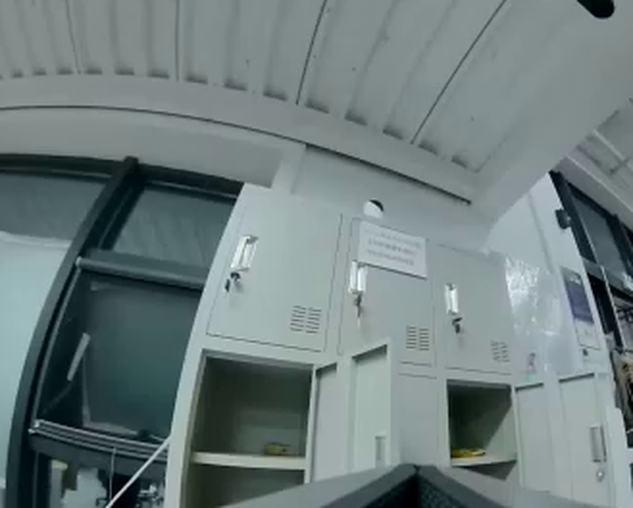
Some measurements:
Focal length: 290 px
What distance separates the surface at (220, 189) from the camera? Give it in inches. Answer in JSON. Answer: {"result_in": 74.9}
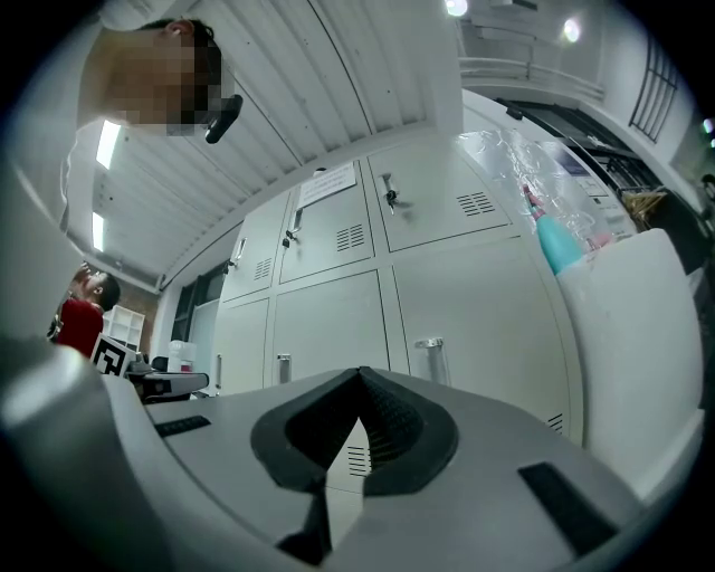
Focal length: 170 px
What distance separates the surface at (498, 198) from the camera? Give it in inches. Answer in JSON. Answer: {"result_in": 11.3}
